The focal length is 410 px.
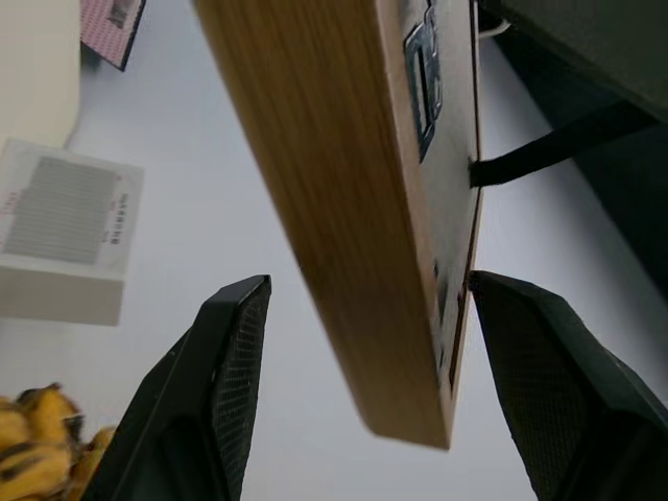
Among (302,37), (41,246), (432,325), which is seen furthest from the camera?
(41,246)

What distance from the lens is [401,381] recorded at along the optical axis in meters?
0.105

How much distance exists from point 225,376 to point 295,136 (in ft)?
0.139

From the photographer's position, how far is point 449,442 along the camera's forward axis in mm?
118

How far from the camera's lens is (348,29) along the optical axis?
0.200ft

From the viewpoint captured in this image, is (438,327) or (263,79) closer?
(263,79)

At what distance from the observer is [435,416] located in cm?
11.0

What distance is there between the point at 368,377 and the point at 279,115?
70mm

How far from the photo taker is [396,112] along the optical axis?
6.7cm

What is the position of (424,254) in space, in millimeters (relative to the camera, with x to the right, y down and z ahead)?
(19, 1, 84)

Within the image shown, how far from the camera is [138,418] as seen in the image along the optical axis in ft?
0.197

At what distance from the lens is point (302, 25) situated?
6.2 cm

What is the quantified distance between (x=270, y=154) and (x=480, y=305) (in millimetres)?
63

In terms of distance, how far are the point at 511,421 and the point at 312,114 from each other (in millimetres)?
72

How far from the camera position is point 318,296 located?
94mm

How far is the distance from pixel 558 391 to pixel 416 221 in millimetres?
37

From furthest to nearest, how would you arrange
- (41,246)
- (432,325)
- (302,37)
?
(41,246) > (432,325) > (302,37)

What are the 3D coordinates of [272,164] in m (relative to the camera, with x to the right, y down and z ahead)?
(-0.011, -0.016, 0.077)

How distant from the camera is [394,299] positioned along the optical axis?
8.7 cm

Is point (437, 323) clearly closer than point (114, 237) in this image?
Yes

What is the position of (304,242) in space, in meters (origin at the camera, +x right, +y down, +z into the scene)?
(-0.005, -0.001, 0.085)

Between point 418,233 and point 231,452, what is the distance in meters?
0.051

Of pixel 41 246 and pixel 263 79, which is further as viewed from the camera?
pixel 41 246
